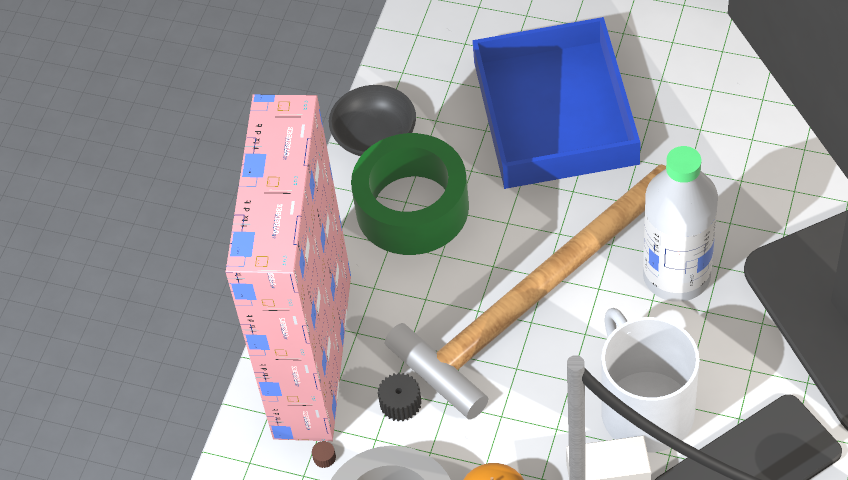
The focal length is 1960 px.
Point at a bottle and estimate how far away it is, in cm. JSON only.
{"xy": [679, 228], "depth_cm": 172.3}
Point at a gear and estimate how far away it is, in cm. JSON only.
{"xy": [399, 397], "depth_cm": 175.9}
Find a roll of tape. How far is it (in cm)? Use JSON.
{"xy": [400, 165], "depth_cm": 190.7}
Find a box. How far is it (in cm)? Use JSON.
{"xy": [290, 266], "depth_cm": 154.0}
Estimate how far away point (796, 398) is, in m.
1.746
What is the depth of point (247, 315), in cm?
159.4
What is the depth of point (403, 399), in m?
1.757
